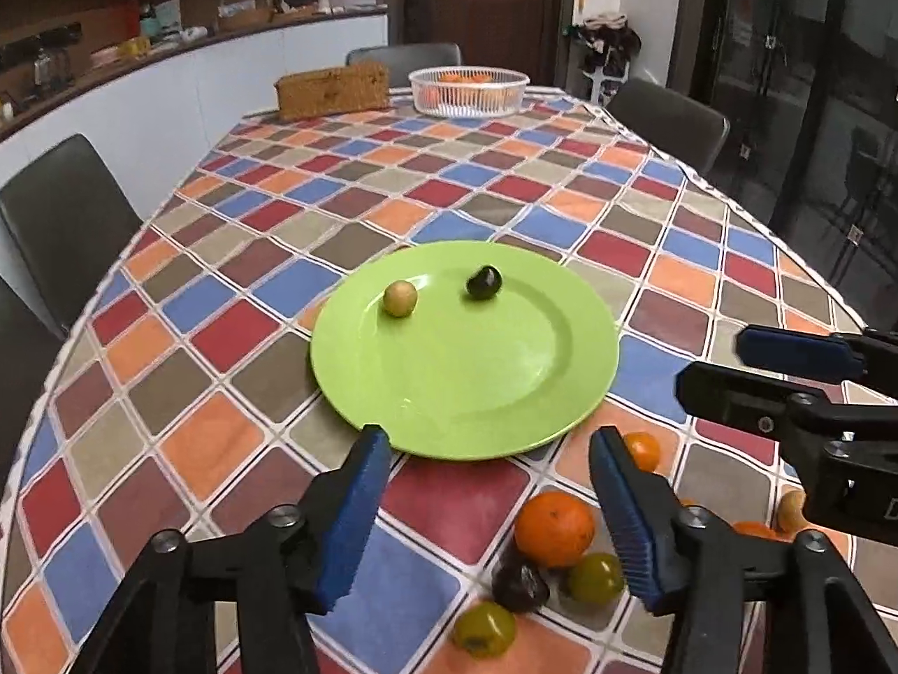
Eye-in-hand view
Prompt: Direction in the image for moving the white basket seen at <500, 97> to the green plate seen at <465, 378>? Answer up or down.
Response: down

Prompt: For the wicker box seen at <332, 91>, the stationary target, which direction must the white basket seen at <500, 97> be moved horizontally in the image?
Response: left

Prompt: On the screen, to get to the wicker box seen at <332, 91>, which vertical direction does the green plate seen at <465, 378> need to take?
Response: up

